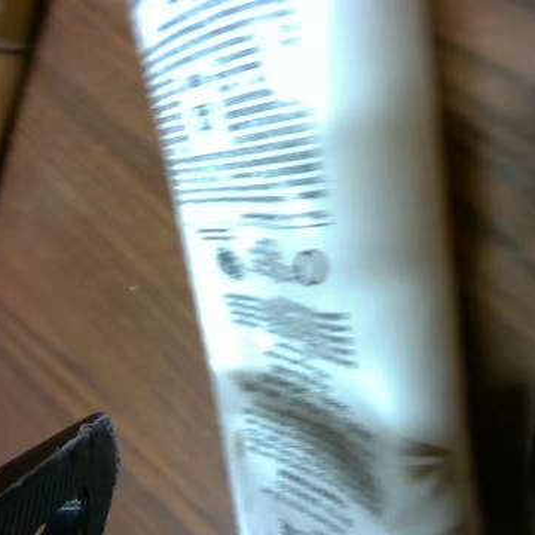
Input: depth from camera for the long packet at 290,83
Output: 82 millimetres
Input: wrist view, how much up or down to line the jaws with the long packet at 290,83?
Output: up: 65 millimetres
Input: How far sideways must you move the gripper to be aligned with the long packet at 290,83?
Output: left: 5 millimetres
